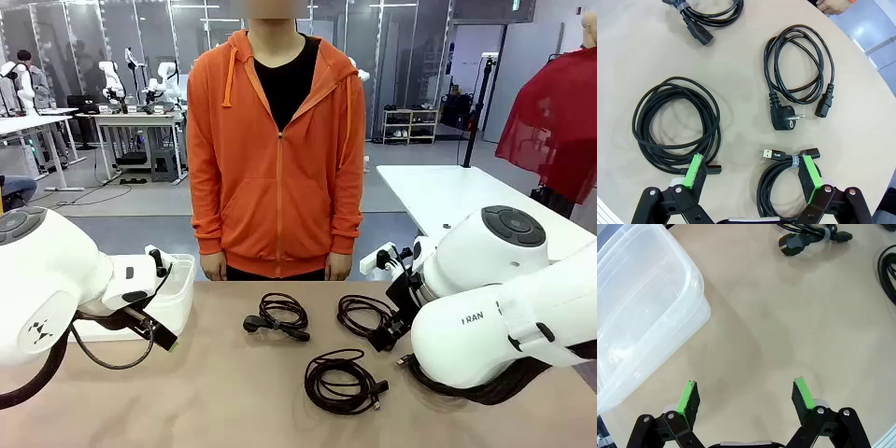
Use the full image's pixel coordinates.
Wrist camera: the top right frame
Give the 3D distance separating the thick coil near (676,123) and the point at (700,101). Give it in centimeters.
roughly 5.1 cm

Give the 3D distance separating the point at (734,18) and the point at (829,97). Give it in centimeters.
roughly 21.5 cm

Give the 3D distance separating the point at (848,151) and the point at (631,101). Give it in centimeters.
roughly 39.9 cm

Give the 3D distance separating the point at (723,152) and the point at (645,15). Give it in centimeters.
roughly 30.0 cm

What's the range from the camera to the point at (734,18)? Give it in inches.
roughly 10.5 in

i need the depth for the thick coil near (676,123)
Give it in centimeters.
roughly 23.8 cm

